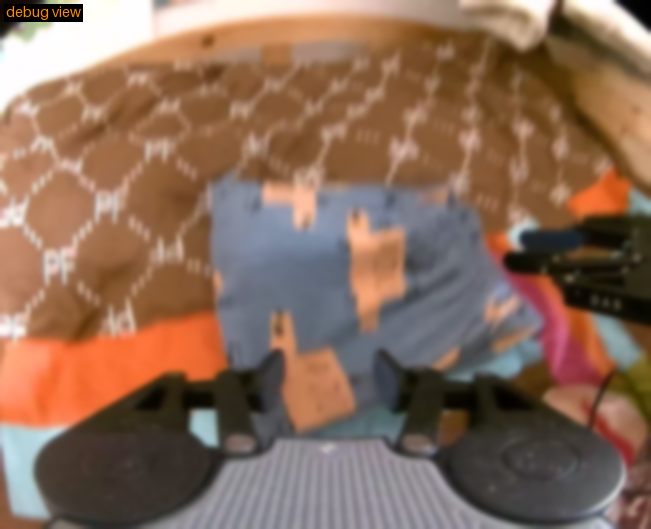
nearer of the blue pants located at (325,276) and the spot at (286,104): the blue pants located at (325,276)
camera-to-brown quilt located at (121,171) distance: 20.9 cm
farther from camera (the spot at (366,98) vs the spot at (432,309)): the spot at (366,98)
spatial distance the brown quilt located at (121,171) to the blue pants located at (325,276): 20.6 cm
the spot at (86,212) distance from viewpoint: 18.5 cm
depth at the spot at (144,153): 22.2 cm
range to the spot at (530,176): 29.4 cm
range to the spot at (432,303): 19.6 cm
